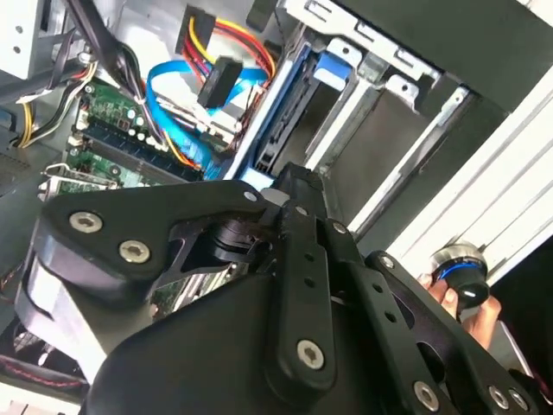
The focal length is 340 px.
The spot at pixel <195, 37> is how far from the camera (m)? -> 0.173m
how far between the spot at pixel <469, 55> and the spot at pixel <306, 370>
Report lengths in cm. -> 15.6cm
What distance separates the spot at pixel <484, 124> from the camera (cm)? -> 16.7cm
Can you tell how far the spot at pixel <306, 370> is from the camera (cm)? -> 5.9cm
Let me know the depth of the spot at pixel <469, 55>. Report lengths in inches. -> 6.0in
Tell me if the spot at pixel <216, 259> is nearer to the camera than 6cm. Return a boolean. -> False
